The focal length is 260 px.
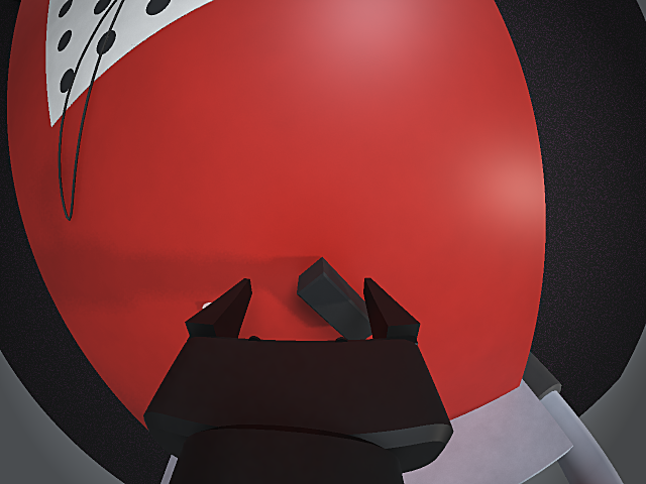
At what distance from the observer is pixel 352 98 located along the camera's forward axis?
0.152m

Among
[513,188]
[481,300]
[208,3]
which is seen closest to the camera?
[208,3]

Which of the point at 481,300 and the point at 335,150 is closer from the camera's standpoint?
the point at 335,150

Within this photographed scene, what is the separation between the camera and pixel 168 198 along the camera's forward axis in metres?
0.166

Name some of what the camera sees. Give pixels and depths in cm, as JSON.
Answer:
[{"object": "block", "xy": [334, 300], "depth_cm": 16.1}]

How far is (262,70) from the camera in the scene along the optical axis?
144mm

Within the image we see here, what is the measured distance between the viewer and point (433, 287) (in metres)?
0.195

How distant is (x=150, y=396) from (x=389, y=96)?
1.307ft

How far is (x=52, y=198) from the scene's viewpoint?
156 mm

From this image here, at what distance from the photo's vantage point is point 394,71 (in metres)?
0.146

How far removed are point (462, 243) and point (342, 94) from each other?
14.3cm

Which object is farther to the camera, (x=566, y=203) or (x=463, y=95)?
(x=566, y=203)

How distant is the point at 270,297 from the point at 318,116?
13.6 centimetres

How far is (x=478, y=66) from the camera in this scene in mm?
143

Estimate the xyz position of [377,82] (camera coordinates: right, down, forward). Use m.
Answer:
(0.036, -0.108, 0.149)

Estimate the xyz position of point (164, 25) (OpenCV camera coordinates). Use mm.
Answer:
(-124, -169, 123)

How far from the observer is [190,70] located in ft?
0.456

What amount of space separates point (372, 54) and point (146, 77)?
0.169m
